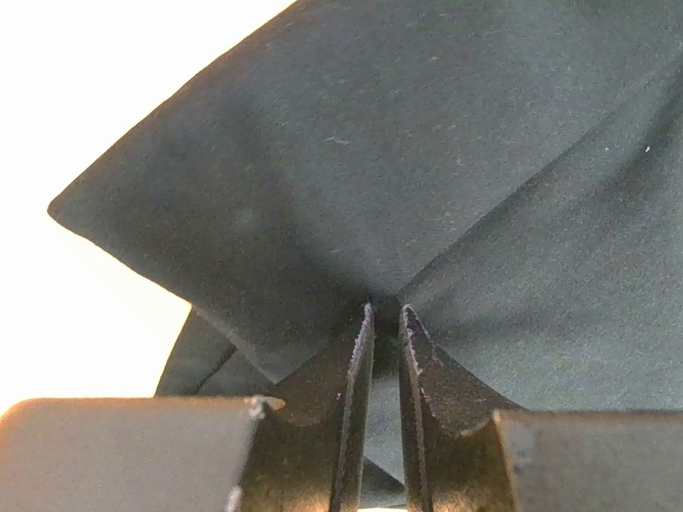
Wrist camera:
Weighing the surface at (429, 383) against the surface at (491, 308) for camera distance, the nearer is the surface at (429, 383).
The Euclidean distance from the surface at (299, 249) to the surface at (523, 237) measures 7.5 cm.
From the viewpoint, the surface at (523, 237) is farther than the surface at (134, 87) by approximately 3.1 cm.
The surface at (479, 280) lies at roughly 15.1 cm from the camera.
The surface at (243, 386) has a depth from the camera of 15.5 cm.
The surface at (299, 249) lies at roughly 14.0 cm from the camera.
